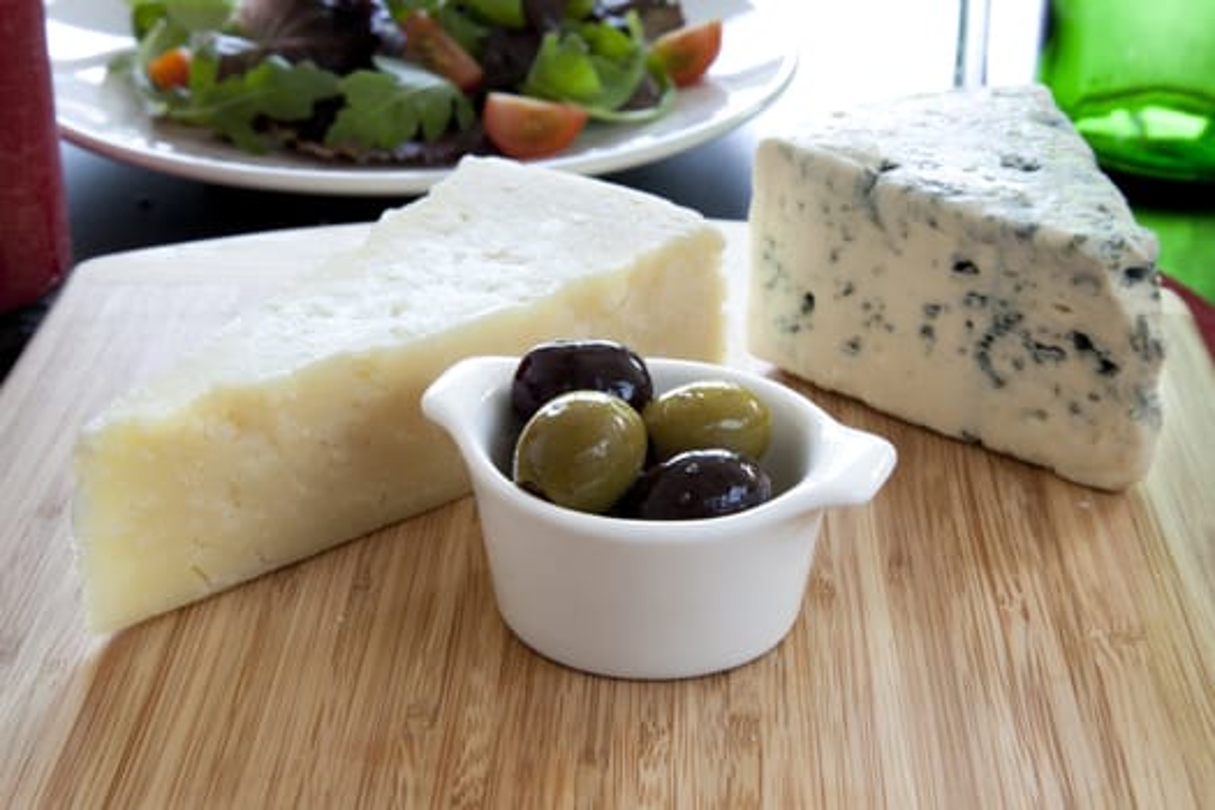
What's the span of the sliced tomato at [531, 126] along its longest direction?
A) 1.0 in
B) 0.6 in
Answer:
A
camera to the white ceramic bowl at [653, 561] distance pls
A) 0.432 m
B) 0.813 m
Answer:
A
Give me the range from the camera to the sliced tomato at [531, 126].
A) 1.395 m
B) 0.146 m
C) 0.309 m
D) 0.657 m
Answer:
D
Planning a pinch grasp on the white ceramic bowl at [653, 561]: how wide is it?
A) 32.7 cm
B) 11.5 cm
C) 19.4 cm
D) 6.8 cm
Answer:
D
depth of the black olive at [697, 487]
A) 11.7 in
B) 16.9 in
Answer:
B
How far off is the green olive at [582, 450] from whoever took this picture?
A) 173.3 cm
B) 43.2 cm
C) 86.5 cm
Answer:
B
